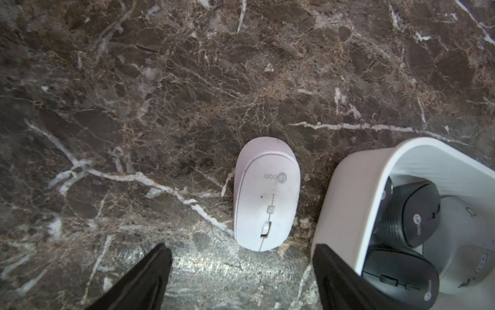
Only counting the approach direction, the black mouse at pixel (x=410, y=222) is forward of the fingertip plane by 65mm.
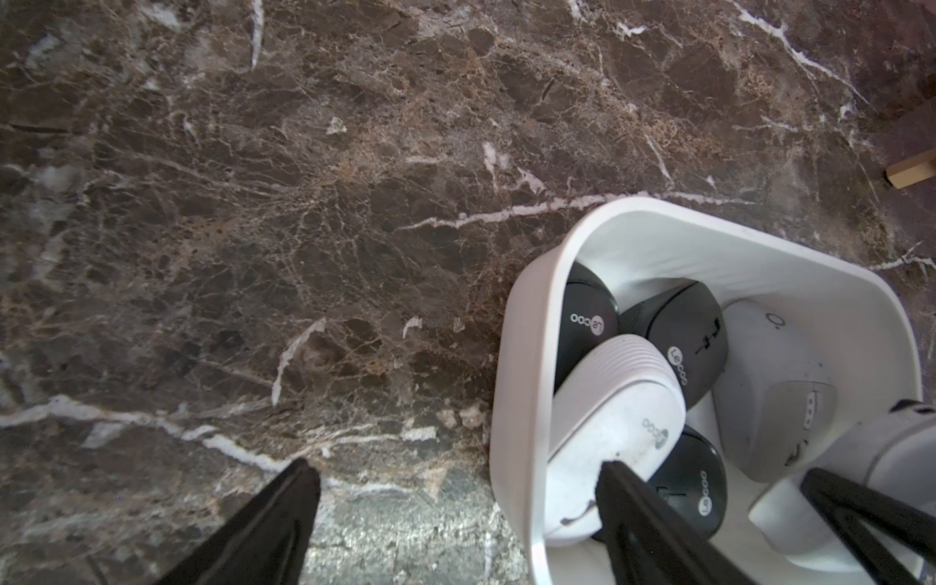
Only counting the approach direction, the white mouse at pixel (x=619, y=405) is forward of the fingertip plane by 34mm.
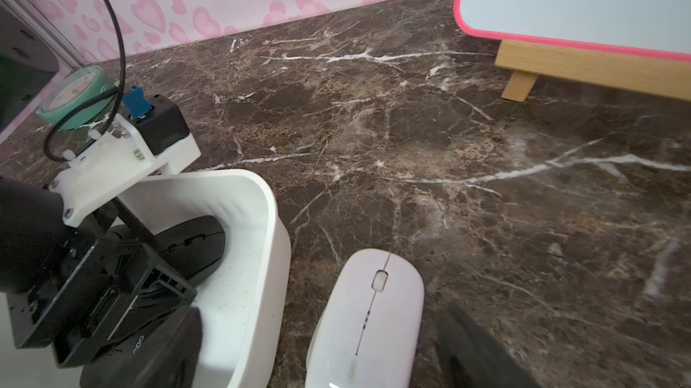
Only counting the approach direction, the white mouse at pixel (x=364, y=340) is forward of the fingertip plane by 46mm.
